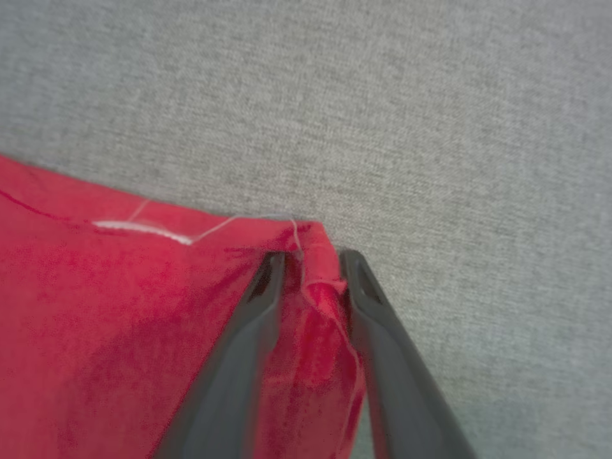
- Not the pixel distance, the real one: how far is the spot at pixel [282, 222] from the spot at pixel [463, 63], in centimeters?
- 7.8 centimeters
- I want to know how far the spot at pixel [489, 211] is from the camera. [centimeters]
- 9.9 centimeters
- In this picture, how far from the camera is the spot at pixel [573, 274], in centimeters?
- 10.1 centimeters
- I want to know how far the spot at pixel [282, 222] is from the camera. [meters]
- 0.092 meters
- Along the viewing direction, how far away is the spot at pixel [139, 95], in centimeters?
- 8.8 centimeters
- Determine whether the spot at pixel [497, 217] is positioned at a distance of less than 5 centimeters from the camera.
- Nope
